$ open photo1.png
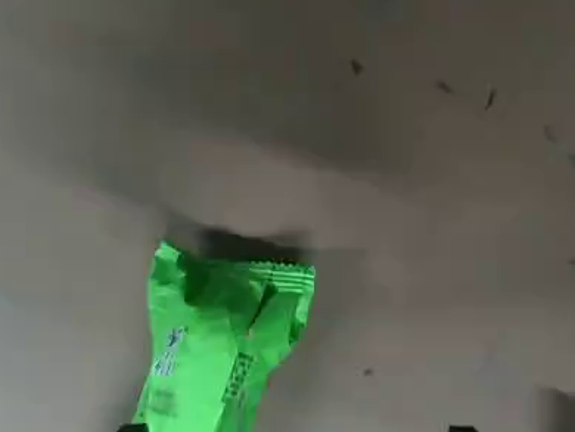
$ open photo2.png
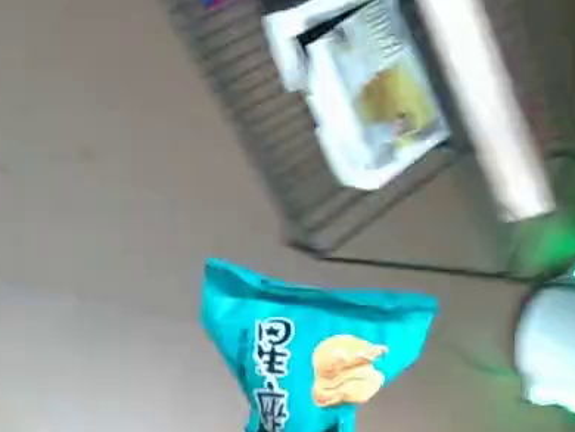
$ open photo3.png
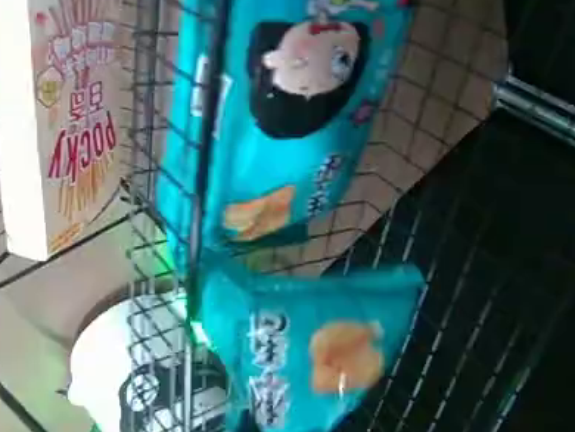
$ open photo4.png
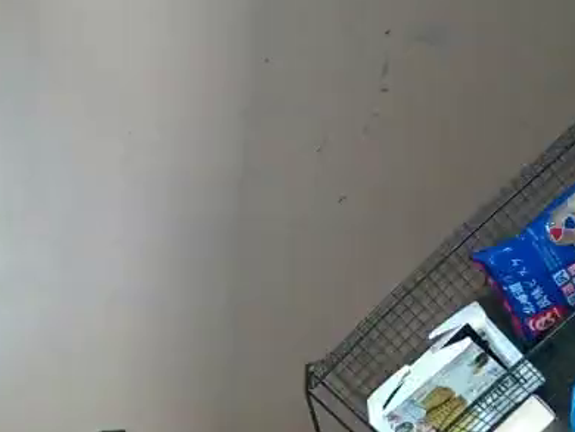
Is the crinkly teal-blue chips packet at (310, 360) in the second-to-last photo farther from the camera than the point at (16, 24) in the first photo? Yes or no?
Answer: No.
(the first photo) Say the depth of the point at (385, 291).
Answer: 8.7 inches.
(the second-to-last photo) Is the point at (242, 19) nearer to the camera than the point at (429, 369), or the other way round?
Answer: The point at (242, 19).
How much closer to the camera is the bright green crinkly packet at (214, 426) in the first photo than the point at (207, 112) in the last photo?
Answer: 15.7 inches.
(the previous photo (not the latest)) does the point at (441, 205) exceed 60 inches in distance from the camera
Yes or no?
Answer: No.
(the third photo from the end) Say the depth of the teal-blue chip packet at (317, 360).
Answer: 5.2 inches.
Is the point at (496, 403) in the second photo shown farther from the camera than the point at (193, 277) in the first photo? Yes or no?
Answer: Yes.
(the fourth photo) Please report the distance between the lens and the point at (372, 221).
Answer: 22.9 inches.
